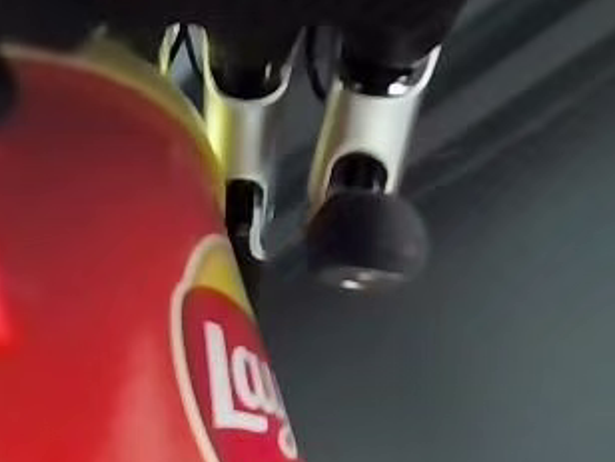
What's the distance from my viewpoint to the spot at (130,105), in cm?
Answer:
9.3 centimeters
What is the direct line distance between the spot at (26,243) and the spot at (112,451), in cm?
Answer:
2.8 centimeters
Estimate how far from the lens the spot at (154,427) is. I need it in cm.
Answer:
6.7 centimeters
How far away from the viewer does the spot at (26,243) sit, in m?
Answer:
0.074 meters
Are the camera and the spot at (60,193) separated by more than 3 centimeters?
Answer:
yes
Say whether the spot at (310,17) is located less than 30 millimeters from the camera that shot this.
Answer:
no
